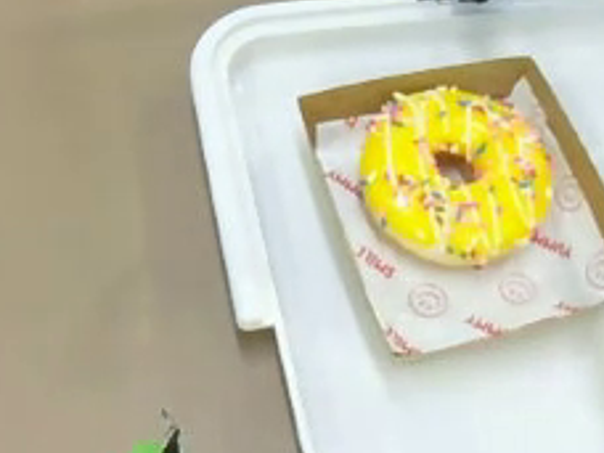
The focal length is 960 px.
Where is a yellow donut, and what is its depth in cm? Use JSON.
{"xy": [472, 221], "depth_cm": 44.0}
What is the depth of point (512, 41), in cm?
53.2
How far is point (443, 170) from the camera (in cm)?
45.3
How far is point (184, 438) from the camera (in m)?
0.394
